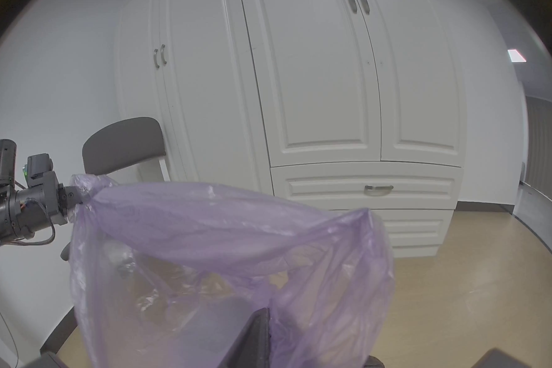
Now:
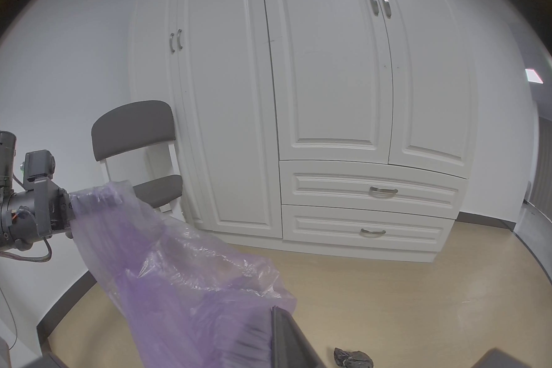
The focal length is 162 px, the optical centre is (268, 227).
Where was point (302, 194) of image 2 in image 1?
[297, 199]
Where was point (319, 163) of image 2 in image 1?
[311, 166]
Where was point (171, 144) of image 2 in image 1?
[161, 160]
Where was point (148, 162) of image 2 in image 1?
[140, 178]
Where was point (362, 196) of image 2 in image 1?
[357, 196]
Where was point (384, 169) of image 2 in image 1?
[377, 166]
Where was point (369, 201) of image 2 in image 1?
[365, 200]
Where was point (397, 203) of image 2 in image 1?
[393, 199]
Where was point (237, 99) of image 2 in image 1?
[224, 109]
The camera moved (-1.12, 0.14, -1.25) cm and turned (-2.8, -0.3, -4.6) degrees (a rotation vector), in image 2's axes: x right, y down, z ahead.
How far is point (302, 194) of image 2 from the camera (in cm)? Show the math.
In image 1: (297, 199)
Lens distortion: small
Corrected for the turn = (297, 199) rotated by (2.8, 0.3, 4.6) degrees = (301, 193)
Disparity in x = 301 - 302 = -1 px, too small to triangulate
Depth ≈ 62.7 cm
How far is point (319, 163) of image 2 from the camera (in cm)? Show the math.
In image 1: (311, 166)
Lens distortion: small
Corrected for the turn = (311, 166) rotated by (2.8, 0.3, 4.6) degrees = (318, 160)
Disparity in y = 160 - 163 = -3 px, too small to triangulate
Depth ≈ 54.5 cm
